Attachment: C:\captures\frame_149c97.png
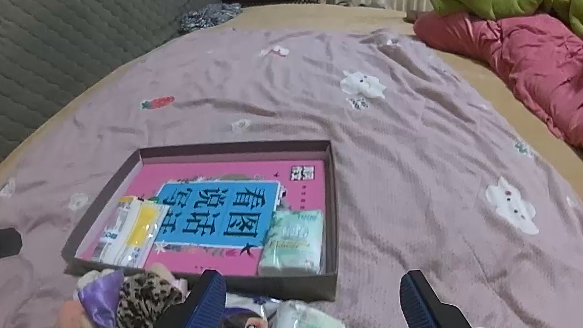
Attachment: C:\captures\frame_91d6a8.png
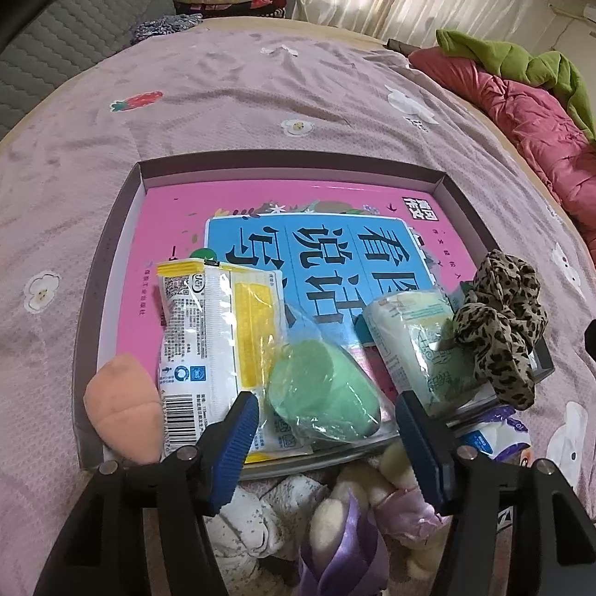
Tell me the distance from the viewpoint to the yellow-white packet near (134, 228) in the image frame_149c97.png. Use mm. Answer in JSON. {"estimate_mm": 314}
